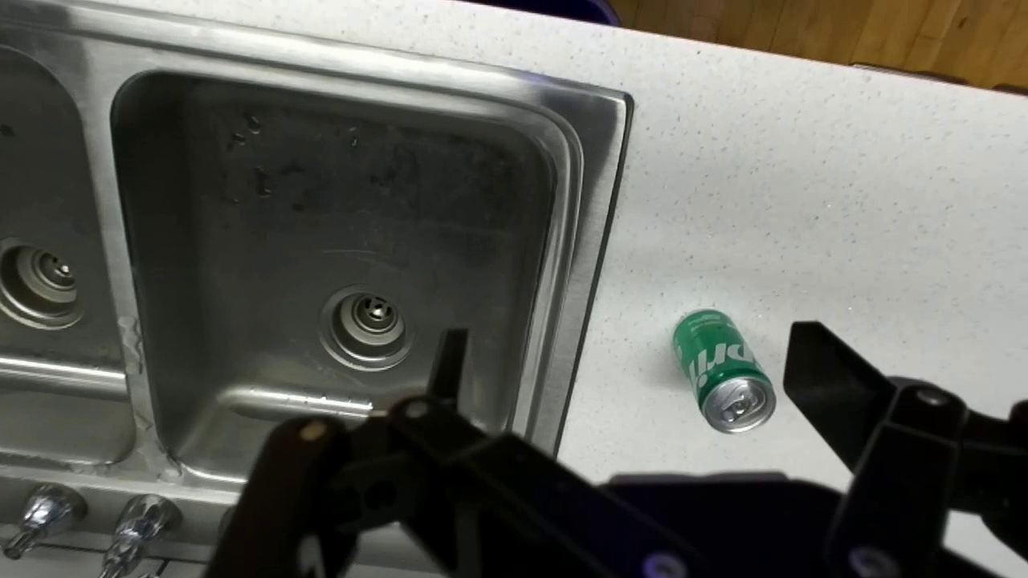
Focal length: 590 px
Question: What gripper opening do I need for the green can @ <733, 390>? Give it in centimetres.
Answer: 5.2 cm.

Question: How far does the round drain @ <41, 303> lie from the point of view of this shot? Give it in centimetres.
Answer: 69.8 cm.

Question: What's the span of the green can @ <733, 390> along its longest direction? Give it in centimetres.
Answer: 11.1 cm.

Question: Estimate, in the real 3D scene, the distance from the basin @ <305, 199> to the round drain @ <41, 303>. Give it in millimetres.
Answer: 371 mm.

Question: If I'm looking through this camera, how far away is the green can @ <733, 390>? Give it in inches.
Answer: 17.3 in.

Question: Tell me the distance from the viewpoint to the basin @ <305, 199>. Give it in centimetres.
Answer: 61.8 cm.

